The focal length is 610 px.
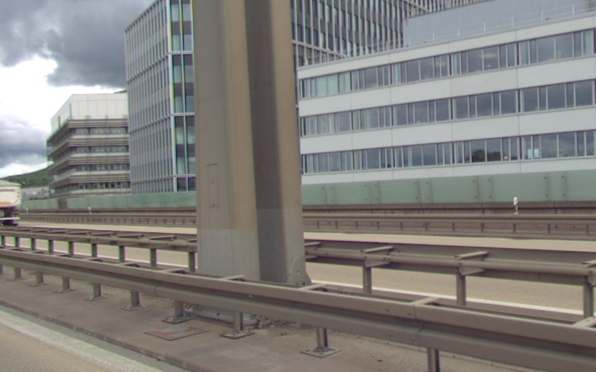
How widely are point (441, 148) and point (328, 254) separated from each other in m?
45.1

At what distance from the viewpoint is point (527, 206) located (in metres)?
20.4

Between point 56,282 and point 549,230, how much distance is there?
569 inches

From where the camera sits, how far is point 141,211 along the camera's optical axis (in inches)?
1825

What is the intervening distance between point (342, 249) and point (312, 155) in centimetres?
5362

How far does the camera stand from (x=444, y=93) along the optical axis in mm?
50323

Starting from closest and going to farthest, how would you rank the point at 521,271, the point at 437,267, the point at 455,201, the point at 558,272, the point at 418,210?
1. the point at 558,272
2. the point at 521,271
3. the point at 437,267
4. the point at 455,201
5. the point at 418,210

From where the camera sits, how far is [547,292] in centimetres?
733

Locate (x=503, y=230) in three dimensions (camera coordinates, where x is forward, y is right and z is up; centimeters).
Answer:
(2099, 744, -154)

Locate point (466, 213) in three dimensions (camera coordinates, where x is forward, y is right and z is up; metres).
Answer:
(22.72, 6.54, -1.04)

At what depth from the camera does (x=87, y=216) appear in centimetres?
5191

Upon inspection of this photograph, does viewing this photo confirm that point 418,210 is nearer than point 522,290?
No

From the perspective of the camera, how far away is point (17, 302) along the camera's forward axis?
992 centimetres

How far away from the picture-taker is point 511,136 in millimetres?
46465

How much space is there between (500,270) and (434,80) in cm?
4718

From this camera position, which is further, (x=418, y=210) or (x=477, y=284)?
(x=418, y=210)

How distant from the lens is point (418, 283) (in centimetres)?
876

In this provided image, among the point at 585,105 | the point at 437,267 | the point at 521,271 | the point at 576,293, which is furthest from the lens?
the point at 585,105

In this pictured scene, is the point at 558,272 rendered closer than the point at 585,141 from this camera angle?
Yes

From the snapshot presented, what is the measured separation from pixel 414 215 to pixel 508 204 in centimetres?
365

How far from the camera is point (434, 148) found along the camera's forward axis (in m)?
51.0

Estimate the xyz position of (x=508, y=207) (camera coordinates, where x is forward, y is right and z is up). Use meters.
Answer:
(21.26, 7.70, -0.77)

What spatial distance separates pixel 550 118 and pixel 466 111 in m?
7.13
